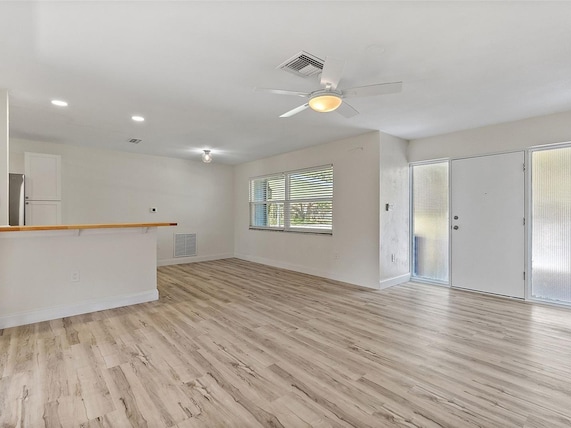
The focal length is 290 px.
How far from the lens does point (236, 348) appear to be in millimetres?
2609

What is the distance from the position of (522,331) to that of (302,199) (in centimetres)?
397

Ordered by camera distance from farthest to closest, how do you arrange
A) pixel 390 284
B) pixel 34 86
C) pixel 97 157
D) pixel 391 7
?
1. pixel 97 157
2. pixel 390 284
3. pixel 34 86
4. pixel 391 7

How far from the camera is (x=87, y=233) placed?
3.58 m

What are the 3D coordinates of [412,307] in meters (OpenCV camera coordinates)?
(1.62, 1.19, 3.73)

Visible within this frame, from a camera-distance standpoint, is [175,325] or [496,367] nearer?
[496,367]

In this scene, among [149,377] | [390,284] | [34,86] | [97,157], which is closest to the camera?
[149,377]

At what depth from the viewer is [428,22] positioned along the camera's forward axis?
1.92 m

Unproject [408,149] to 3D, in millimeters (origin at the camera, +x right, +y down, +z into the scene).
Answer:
(2174, -1138, 5184)

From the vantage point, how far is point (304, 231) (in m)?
5.90

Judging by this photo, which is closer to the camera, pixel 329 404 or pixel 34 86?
pixel 329 404

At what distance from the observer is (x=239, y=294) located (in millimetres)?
4342

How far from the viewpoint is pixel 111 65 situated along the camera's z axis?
2516 millimetres

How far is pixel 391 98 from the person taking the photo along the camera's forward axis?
324 centimetres

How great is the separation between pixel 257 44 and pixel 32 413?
2.79 meters

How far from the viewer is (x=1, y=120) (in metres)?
3.03

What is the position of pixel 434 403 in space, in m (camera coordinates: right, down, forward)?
(0.94, 1.19, 1.85)

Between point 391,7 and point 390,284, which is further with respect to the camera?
point 390,284

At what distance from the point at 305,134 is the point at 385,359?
136 inches

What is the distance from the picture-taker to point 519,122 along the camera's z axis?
4.01 metres

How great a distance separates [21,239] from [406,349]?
402 centimetres

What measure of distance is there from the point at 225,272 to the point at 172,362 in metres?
3.54

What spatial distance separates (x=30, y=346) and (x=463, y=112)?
5229 millimetres
